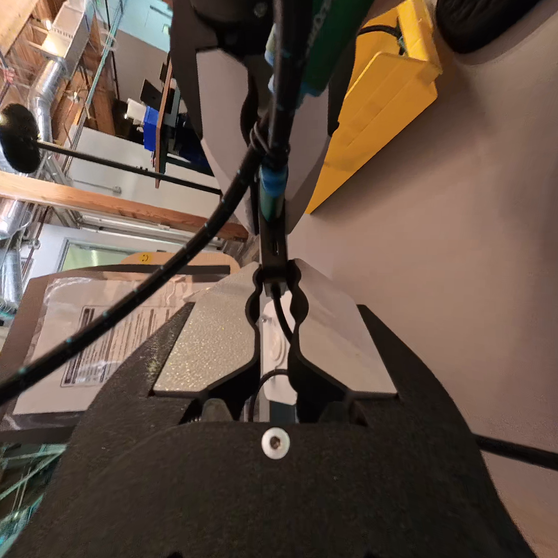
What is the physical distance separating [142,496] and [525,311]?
0.254 m

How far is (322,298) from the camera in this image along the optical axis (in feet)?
0.321

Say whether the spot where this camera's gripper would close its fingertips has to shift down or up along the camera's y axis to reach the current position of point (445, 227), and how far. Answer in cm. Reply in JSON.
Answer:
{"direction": "up", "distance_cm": 4.4}

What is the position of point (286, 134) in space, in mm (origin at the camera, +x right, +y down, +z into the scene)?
(2, -45, 73)

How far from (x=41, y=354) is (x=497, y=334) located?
0.583m

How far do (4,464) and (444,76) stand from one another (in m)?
6.705

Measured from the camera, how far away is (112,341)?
389 mm

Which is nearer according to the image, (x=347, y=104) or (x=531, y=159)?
(x=531, y=159)

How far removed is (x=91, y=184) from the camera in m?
4.490

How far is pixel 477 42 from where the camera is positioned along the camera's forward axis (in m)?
0.228

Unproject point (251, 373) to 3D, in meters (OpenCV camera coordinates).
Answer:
(-0.008, 0.029, 0.071)

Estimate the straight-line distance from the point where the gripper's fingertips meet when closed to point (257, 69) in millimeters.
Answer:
111

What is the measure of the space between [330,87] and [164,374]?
147 millimetres

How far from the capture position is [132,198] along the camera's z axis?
473.9 cm

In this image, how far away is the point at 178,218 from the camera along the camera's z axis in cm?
293.7

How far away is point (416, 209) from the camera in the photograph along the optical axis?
27.3 centimetres

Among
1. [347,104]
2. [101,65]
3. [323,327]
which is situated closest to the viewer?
[323,327]

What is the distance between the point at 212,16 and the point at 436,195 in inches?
9.84

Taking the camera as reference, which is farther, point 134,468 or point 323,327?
point 323,327

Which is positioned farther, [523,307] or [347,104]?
[347,104]

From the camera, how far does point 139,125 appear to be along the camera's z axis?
6.879 ft

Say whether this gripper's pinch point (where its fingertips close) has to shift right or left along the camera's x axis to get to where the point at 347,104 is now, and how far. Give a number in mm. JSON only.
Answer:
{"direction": "right", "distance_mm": 77}

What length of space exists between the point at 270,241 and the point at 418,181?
0.828 feet

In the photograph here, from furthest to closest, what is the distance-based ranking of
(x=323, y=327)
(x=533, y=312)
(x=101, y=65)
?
(x=101, y=65)
(x=533, y=312)
(x=323, y=327)

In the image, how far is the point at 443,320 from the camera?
230 mm

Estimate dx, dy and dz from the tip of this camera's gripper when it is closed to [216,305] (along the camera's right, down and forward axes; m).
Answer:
(-0.023, 0.019, -0.051)

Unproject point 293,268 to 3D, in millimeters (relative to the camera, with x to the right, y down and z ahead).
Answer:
(7, -5, 121)
